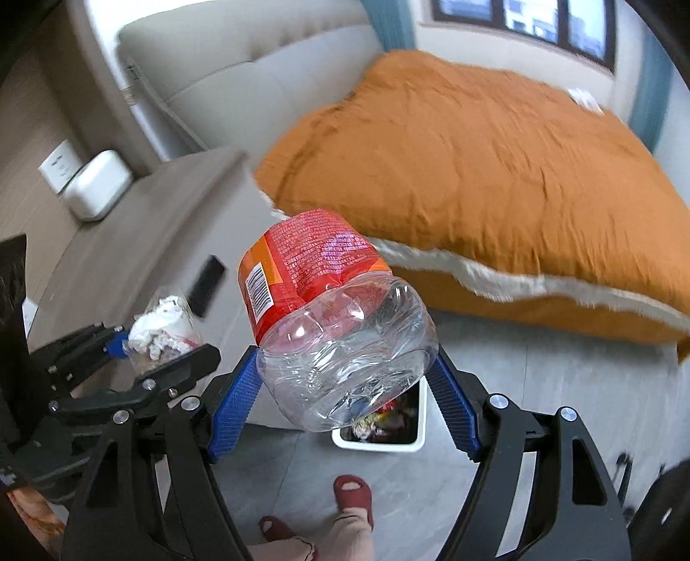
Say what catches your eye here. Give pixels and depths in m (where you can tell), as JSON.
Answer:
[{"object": "white trash bin", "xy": [384, 440]}, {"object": "crushed clear bottle", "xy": [341, 337]}, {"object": "white box", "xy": [97, 186]}, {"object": "cup", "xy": [162, 330], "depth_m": 0.127}]

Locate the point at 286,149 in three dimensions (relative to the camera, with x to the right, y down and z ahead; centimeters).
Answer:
(-15.5, -36.1, 63.7)

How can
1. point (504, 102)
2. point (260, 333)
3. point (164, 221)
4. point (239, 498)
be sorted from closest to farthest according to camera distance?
point (260, 333) → point (164, 221) → point (239, 498) → point (504, 102)

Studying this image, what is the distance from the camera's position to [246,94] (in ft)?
1.66

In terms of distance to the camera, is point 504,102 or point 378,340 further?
point 504,102

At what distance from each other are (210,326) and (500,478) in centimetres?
34.5

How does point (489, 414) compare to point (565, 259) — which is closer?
point (489, 414)

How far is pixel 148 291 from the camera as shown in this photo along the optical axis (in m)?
0.20

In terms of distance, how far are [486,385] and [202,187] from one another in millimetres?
946

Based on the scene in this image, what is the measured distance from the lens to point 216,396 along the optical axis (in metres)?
0.08

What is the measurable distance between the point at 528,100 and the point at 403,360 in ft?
4.92

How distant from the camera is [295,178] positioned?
0.65m

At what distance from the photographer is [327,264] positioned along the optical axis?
0.394 ft

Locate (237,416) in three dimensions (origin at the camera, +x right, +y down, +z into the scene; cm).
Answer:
(-3.8, 4.8, 8.1)

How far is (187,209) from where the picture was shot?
0.23 m

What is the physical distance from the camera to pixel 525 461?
0.58 metres

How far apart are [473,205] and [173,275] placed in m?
0.58

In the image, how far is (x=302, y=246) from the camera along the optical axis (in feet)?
0.41
